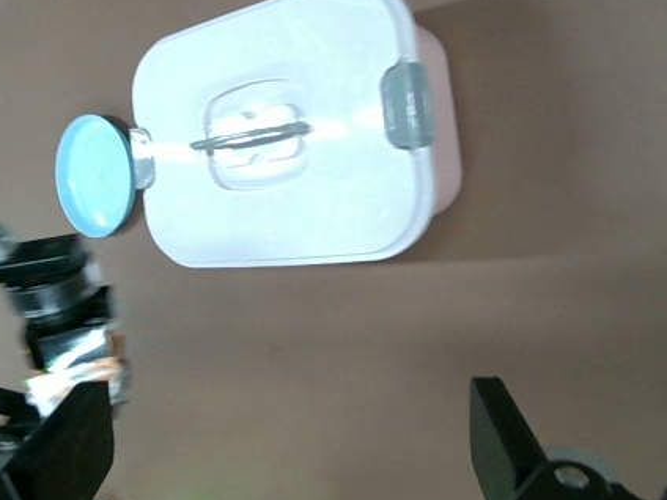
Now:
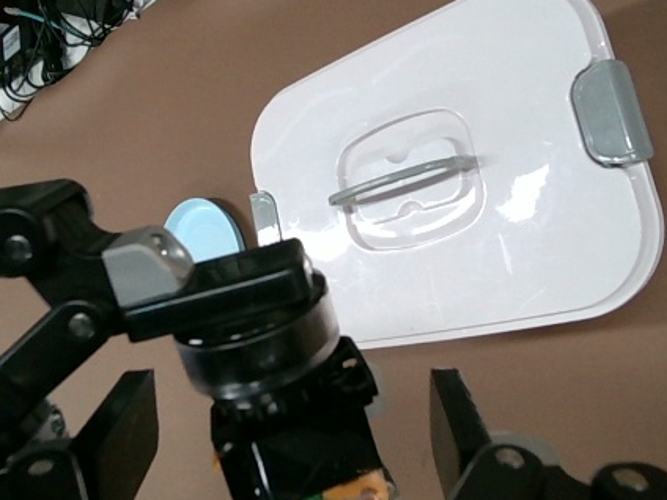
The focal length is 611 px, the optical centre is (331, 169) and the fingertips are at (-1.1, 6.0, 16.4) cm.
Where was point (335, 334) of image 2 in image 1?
[94, 284]
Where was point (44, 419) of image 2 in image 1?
out of view
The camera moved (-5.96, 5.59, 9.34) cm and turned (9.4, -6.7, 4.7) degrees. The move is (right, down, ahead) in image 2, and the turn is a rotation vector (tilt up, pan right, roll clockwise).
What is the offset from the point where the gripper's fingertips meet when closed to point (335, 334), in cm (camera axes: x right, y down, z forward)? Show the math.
Same point in image 1: (94, 284)
Lens distortion: small
With the camera's turn undone = (94, 284) rotated by (-9.4, 6.7, -4.7) degrees = (178, 402)
Shift in x = 178 - 335 = -157 px
Pixels from centre = 178 - 331 = -153 px
Depth = (focal length · move right - pixels from centre · move ahead) / shift = (611 · (-5.96) - (-153) · 9.34) / (-157) = (-3641.56 - (-1429.02)) / (-157) = -2212.54 / (-157) = 14.1 cm
Right of the camera = (x - centre x) · depth / focal length = (335 - 331) · 14.1 / 611 = 0.1 cm
Down from the camera = (y - centre y) · depth / focal length = (334 - 169) · 14.1 / 611 = 3.8 cm
Offset = (right, down, depth) - fingertips = (0.1, 3.8, 14.1) - (-1.1, 6.0, 16.4) = (1.2, -2.2, -2.3) cm
Would the fingertips close on that exact spot? no
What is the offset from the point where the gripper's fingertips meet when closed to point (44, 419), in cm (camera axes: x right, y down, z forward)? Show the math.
Same point in image 1: out of view, so can't triangulate
Estimated depth ≈ 14.6 cm
Right of the camera = (x - centre x) · depth / focal length = (44 - 331) · 14.6 / 611 = -6.9 cm
Down from the camera = (y - centre y) · depth / focal length = (419 - 169) · 14.6 / 611 = 6.0 cm
Offset = (right, down, depth) - fingertips = (-6.9, 6.0, 14.6) - (-1.1, 6.0, 16.4) = (-5.8, 0.0, -1.8) cm
Would the fingertips close on that exact spot? no
